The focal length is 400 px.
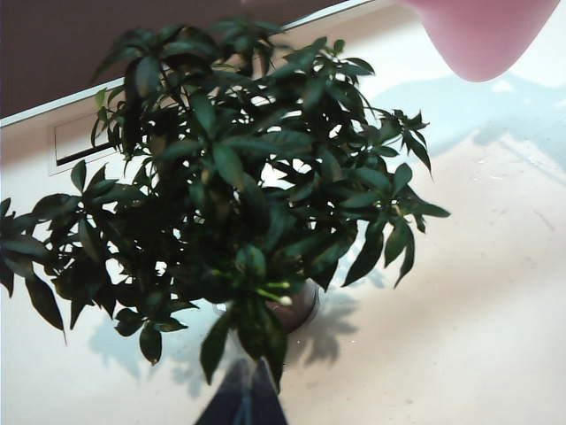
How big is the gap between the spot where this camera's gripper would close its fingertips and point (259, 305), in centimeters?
5.4

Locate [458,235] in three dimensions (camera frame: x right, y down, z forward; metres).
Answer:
(0.196, 0.025, 0.471)

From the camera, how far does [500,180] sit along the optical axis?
505 mm

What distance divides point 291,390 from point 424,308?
16.4 cm

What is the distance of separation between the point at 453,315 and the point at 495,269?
7.5cm

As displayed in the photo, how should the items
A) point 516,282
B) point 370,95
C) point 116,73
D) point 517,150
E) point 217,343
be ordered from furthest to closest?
point 116,73, point 370,95, point 517,150, point 516,282, point 217,343

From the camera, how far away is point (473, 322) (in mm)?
415

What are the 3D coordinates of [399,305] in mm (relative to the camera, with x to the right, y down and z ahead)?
(117, 100, 434)

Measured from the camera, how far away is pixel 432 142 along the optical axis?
0.552 metres

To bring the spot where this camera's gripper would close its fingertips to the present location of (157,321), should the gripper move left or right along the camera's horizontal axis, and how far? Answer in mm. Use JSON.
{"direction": "left", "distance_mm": 61}

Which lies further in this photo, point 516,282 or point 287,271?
point 516,282

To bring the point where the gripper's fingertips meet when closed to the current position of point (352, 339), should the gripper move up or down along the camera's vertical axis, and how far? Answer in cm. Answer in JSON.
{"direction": "down", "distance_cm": 9.4}

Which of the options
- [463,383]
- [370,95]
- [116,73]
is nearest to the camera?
[463,383]

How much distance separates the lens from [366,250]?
17.8cm

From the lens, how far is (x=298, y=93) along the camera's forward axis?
20.4 centimetres

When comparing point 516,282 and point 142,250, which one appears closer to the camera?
point 142,250

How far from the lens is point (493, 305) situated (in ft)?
1.385

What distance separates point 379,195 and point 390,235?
0.019 metres

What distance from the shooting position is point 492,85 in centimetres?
59.5

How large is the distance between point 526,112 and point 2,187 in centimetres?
77.2

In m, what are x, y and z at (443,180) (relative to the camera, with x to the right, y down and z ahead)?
(0.196, -0.043, 0.516)

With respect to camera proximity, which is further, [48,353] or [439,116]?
[439,116]

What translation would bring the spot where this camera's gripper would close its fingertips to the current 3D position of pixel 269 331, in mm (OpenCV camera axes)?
(1, 5, 53)

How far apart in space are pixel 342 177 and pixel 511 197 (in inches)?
15.12

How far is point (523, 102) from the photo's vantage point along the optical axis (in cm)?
57.0

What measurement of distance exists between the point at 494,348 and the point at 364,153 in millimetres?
301

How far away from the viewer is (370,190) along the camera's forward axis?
183mm
